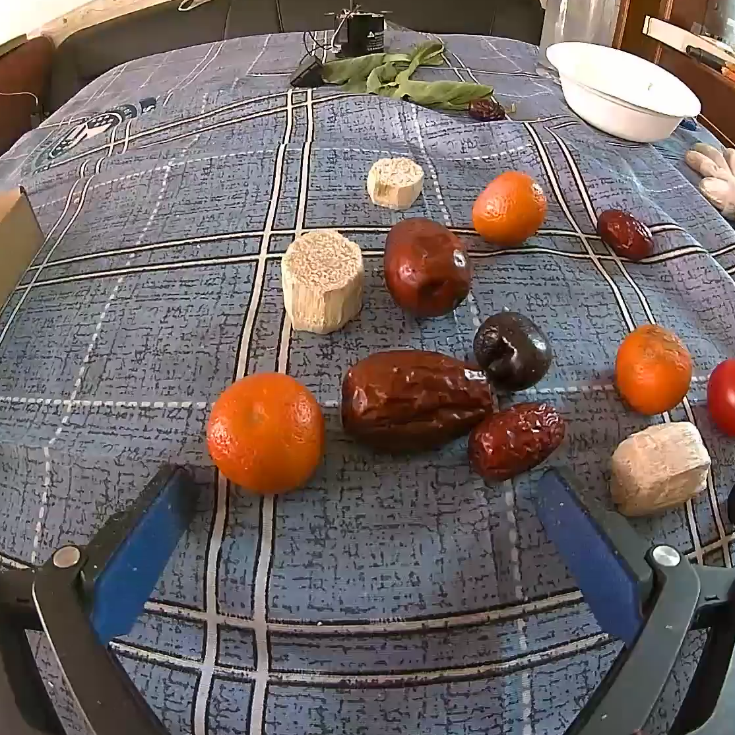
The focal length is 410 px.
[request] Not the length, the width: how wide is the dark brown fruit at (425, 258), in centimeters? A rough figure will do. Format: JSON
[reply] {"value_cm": 3}
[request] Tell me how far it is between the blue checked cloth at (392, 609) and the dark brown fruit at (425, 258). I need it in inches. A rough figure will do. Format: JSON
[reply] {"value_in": 4}
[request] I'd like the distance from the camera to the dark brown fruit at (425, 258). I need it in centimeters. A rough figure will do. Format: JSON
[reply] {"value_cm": 13}
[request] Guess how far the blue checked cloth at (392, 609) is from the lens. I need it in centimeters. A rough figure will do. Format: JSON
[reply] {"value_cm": 9}
